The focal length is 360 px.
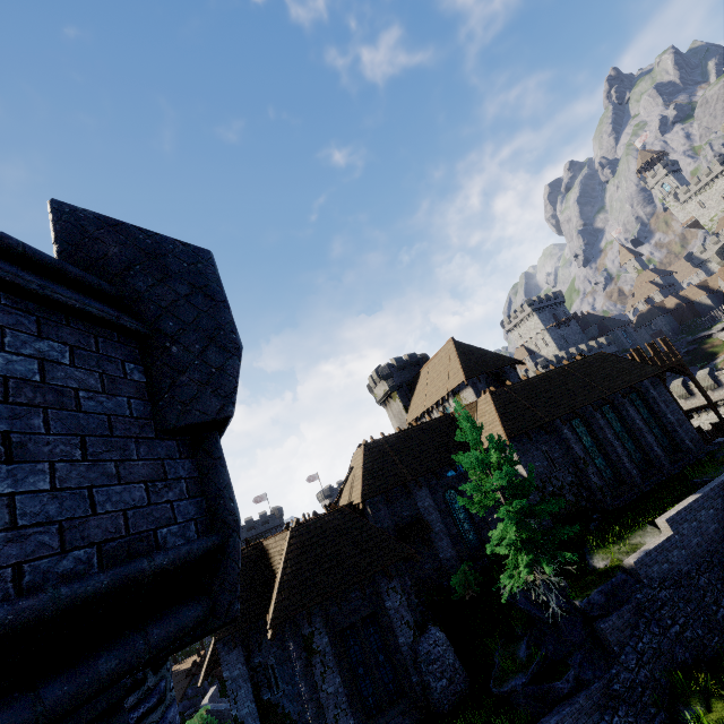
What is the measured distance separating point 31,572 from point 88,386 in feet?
3.49

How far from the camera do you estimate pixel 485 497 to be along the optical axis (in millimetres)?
15898

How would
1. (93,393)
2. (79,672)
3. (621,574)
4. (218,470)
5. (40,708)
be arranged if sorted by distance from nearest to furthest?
(40,708) → (79,672) → (93,393) → (218,470) → (621,574)

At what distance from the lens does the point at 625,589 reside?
15.3m

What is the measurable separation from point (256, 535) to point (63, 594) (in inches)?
2725

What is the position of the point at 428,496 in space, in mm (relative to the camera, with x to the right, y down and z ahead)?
(4062, 8228, 22219)

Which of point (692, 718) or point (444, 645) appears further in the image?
point (444, 645)

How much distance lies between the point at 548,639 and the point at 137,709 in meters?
18.1

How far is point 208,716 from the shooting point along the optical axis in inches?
883

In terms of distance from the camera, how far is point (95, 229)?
3.15 metres

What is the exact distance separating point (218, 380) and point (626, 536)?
2225 centimetres

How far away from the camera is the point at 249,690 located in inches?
649

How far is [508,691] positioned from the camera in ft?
43.8

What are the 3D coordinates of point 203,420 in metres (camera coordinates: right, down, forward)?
(-1.24, 0.45, 2.82)

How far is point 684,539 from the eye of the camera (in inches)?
662

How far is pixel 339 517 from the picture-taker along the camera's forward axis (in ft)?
62.6

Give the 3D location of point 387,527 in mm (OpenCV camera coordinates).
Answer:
(1468, 9557, 20875)

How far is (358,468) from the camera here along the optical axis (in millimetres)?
23969

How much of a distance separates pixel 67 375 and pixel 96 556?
1.04 m

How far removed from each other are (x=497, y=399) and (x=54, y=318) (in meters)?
24.8

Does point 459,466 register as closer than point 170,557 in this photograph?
No

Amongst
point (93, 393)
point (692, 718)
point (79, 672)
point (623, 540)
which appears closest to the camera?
point (79, 672)

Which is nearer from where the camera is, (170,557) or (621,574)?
(170,557)
